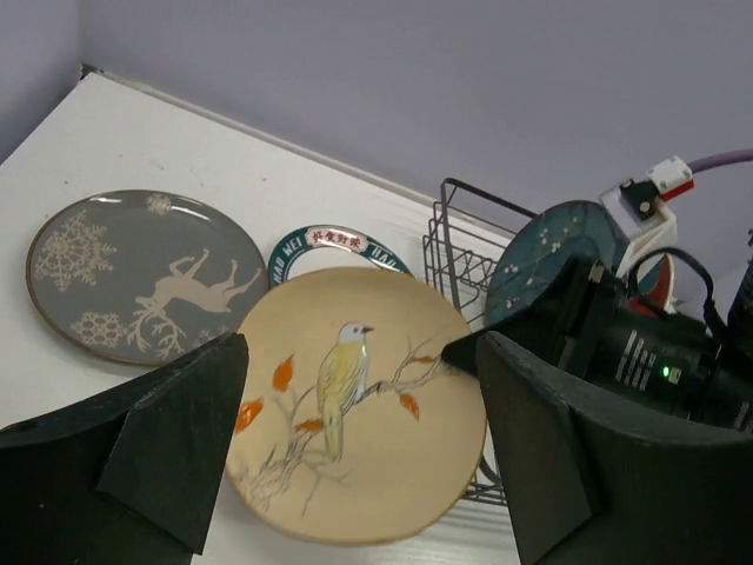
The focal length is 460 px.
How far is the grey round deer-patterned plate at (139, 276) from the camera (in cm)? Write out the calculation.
Physical span ≈ 20.8 cm
Opposite edges: (45, 319), (238, 226)
Span in pixels = √((238 − 45)² + (319 − 226)²) = 214 px
Depth = focal length × physical span ÷ span in pixels = 460 × 20.8 ÷ 214 = 44.7 cm
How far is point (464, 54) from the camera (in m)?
0.617
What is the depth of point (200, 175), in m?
0.576
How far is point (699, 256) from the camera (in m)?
0.891
